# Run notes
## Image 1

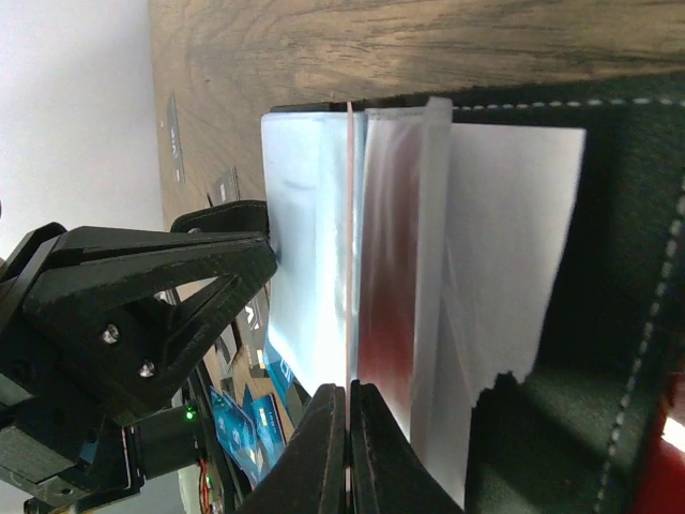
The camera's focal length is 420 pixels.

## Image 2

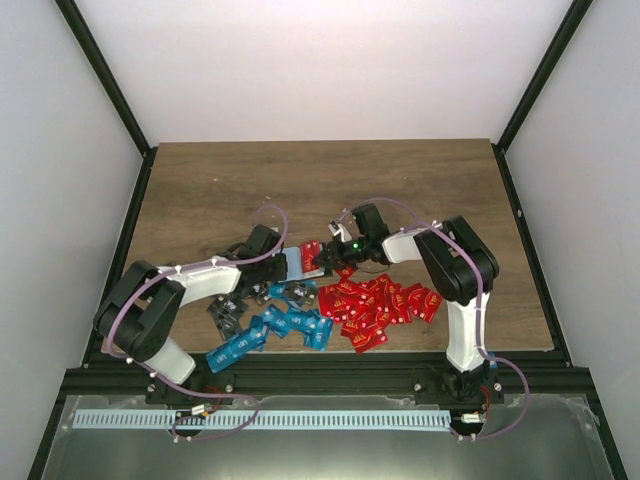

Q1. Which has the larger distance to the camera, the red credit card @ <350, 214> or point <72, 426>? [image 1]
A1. point <72, 426>

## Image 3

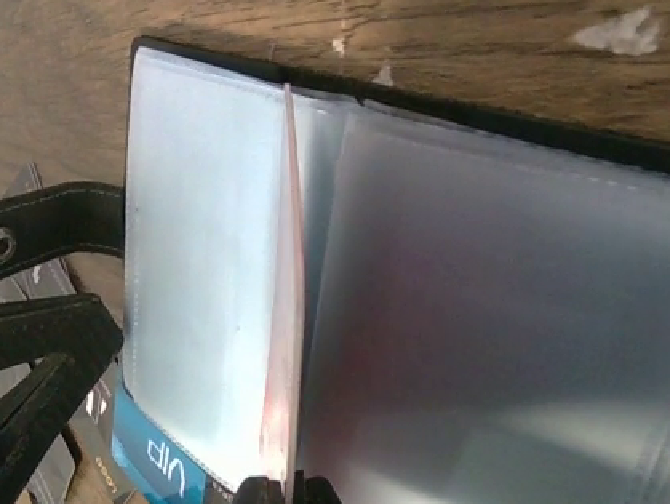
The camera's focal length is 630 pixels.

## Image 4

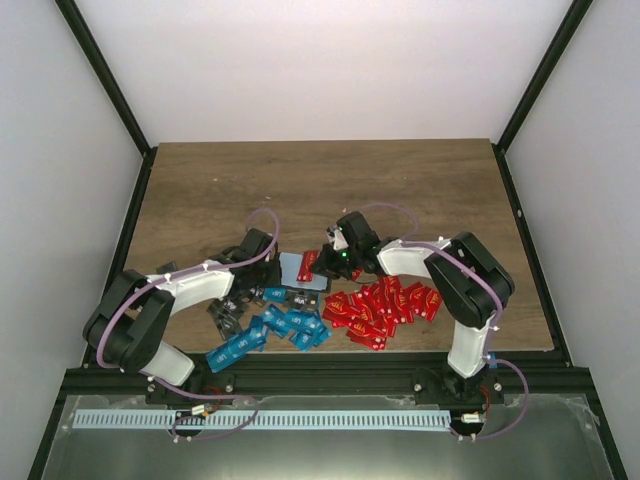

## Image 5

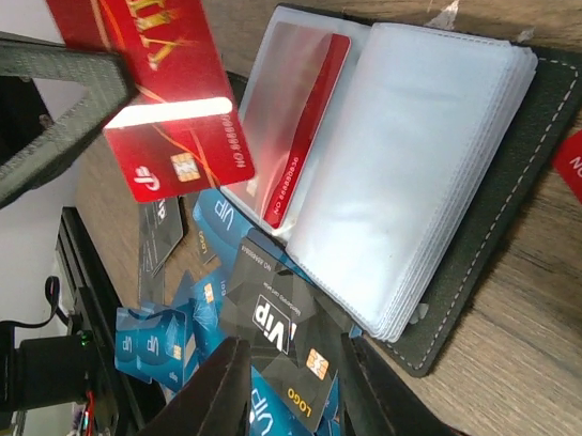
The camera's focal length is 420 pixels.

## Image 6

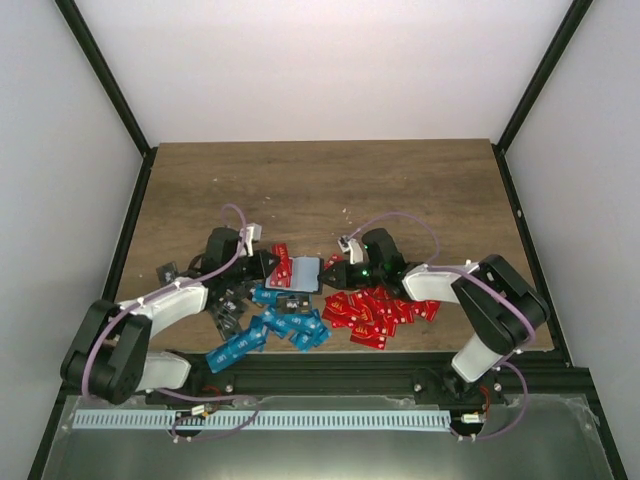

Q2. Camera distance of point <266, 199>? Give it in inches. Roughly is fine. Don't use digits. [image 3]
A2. five inches

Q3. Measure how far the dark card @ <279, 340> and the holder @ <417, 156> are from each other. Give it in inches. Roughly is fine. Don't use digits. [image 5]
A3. four inches

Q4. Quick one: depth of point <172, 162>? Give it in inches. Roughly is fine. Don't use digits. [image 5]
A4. six inches

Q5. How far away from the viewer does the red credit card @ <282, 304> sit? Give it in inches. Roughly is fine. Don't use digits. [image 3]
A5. five inches

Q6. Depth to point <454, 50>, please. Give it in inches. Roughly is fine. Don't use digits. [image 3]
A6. four inches

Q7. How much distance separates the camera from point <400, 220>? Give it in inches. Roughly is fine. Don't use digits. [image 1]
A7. four inches

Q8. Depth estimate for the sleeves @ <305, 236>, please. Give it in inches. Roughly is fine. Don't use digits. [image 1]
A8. six inches

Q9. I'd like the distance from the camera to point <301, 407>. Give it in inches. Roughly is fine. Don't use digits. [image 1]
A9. seven inches

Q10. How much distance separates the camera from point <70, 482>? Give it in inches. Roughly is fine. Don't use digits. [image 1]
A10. five inches

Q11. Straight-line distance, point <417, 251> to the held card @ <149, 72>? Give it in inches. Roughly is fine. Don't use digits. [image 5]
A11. four inches

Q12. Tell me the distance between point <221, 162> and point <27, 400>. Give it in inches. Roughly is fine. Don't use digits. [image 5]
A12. thirteen inches

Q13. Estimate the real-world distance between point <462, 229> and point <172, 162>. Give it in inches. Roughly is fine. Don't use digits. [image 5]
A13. four inches

